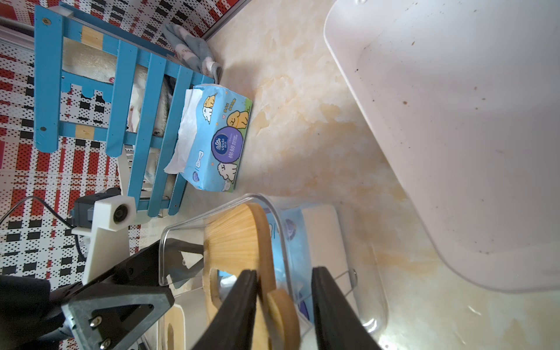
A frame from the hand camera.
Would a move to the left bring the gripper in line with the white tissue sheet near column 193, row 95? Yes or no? yes
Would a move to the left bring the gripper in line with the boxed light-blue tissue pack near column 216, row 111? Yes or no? yes
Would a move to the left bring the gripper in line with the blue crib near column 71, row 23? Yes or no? yes
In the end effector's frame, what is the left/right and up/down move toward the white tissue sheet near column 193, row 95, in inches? left 5.5, then up 2.0
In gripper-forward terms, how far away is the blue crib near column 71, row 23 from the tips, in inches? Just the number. 8.6
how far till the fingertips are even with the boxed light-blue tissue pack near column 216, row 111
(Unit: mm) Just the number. 204
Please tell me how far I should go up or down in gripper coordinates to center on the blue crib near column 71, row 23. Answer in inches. up 5.2
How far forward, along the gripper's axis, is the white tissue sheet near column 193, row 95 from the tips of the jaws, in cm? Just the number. 25.6
